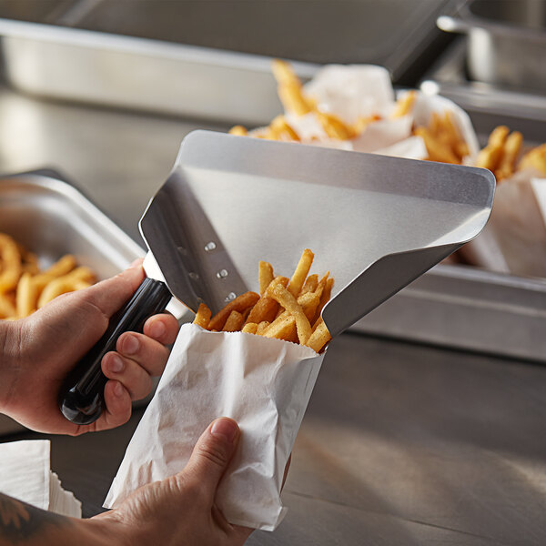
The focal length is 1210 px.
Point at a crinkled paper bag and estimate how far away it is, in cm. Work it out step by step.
Pixel: (234, 395)
Endpoints: (114, 506), (292, 344)
Span in pixels = √((292 - 114)² + (506 - 344)²) = 241 px
Physical span ≈ 16.3 cm
Distance = focal length · physical span / span in pixels = 1210 · 16.3 / 241 = 81.8 cm
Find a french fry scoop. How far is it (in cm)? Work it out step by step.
Pixel: (285, 222)
Endpoints: (70, 375), (492, 175)
Span in pixels = √((492 - 70)² + (375 - 175)²) = 467 px
Physical span ≈ 34.9 cm
Distance = focal length · physical span / span in pixels = 1210 · 34.9 / 467 = 90.4 cm
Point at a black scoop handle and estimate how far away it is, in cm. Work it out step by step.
Pixel: (89, 367)
Endpoints: (65, 416), (156, 281)
Span in pixels = √((156 - 65)² + (416 - 281)²) = 163 px
Physical span ≈ 12.1 cm
Distance = focal length · physical span / span in pixels = 1210 · 12.1 / 163 = 89.8 cm
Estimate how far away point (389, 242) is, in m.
0.869
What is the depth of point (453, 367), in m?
1.175
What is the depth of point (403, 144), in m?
1.242
